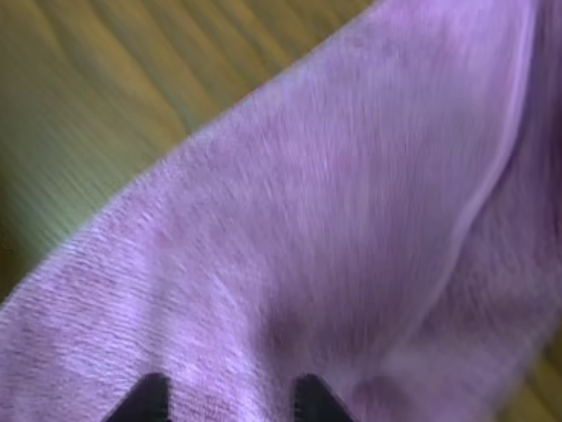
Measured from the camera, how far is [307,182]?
0.181 meters

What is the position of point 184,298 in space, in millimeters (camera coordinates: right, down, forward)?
(-35, 32, 176)

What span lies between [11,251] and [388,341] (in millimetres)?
151

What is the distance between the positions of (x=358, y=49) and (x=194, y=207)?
0.274 feet

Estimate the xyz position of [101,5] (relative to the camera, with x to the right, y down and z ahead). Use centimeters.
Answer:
(-7.3, -8.4, 19.8)

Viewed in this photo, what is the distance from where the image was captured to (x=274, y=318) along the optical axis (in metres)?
0.174

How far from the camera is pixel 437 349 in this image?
180 mm

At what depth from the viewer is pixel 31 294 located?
18.6 centimetres

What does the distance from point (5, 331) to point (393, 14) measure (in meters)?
0.193

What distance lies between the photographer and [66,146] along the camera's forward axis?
194 mm

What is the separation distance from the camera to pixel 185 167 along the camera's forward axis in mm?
189

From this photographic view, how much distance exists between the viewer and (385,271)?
0.177m

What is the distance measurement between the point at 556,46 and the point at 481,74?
0.095 ft

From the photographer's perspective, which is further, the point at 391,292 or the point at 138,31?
the point at 138,31

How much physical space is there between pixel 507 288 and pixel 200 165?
0.388 feet

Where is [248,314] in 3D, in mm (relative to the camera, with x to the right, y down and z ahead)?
(-12, 36, 173)

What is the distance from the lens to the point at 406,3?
19.4 cm

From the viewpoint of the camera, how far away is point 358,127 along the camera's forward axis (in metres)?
0.182

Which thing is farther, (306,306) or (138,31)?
(138,31)

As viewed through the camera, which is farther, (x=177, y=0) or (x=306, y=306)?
(x=177, y=0)

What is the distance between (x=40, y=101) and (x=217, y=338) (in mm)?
120
